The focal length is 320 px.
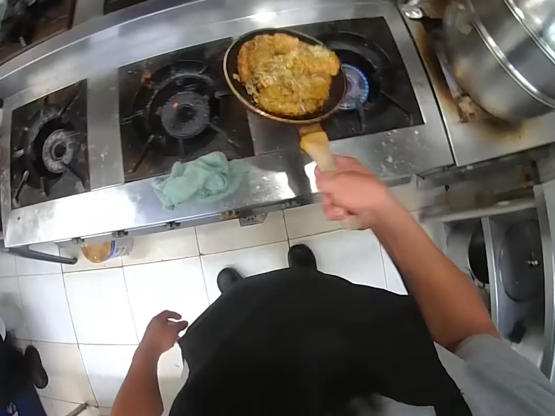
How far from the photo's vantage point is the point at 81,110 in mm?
672

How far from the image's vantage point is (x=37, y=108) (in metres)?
0.662

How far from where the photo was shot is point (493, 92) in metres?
0.600

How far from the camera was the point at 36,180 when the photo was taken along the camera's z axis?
669mm

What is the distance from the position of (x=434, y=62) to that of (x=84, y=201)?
37.58 inches

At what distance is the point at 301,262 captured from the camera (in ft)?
4.418

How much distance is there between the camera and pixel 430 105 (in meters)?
0.662

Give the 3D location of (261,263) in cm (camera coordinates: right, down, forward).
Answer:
(-6.9, 24.1, 136.8)

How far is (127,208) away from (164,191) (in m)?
0.162

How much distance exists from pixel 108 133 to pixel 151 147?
129mm

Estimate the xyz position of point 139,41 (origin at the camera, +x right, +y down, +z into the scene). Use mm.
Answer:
(-349, -421, 675)

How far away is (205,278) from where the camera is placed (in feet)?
4.491

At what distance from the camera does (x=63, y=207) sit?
681 mm

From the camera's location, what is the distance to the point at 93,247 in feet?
3.714

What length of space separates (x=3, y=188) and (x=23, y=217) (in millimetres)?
129

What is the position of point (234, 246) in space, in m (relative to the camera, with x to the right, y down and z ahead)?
(-0.185, 0.166, 1.362)

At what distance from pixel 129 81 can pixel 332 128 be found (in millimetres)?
499

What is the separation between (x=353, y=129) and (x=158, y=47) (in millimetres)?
527
